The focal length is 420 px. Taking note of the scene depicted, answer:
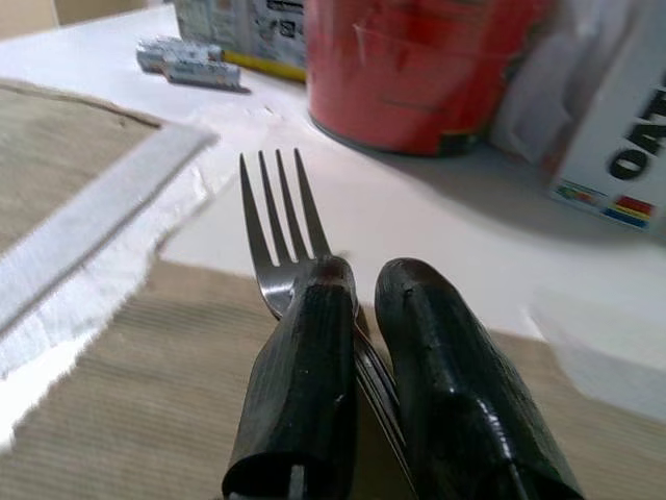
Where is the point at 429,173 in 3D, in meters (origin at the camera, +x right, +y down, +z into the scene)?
(0.047, -0.035, 0.204)

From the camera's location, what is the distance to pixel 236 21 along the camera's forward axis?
28.7 centimetres

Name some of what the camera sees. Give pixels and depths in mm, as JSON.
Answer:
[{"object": "fork", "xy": [276, 232], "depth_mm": 148}]

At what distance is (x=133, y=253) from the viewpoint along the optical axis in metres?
0.13

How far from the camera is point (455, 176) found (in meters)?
0.20

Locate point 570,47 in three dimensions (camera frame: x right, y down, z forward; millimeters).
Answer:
(98, -81, 170)

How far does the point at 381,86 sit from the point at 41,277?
155 millimetres

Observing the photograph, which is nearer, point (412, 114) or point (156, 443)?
point (156, 443)

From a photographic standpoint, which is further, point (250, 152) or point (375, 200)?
point (250, 152)

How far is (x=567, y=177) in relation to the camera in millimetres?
191

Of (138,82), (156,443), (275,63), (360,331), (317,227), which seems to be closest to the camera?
(156,443)

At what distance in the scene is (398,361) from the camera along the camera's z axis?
80 mm

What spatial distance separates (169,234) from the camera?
0.14 metres

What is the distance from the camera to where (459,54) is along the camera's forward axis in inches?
7.16

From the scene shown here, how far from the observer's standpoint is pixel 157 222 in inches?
5.69

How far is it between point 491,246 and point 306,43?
0.15m

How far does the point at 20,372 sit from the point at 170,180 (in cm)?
9.1

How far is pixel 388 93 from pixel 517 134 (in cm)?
6.8
